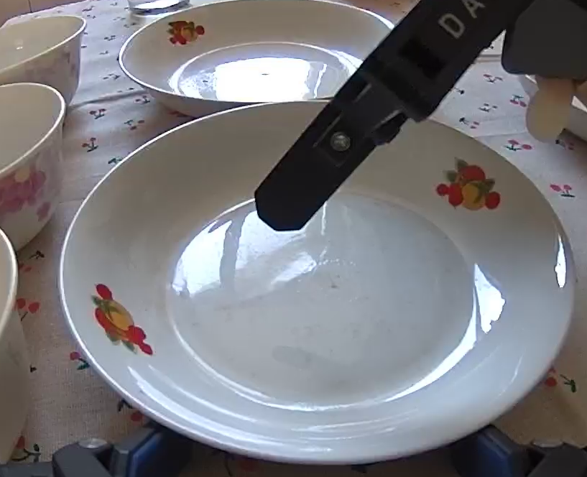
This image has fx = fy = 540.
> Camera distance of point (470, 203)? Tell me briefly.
About 0.218 m from the camera.
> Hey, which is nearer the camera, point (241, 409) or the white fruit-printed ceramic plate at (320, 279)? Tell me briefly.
Closer: point (241, 409)
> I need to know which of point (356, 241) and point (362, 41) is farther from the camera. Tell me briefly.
Point (362, 41) is further away.
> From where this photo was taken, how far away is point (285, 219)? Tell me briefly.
I'd estimate 0.165 m.
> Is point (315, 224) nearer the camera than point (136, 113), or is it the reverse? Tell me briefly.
Point (315, 224), I think.
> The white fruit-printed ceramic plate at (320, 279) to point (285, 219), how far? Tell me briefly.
My estimate is 0.044 m.
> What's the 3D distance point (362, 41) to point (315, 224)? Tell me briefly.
Just about 0.193 m.
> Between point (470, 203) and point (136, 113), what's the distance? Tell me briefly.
Straight line: 0.209 m.
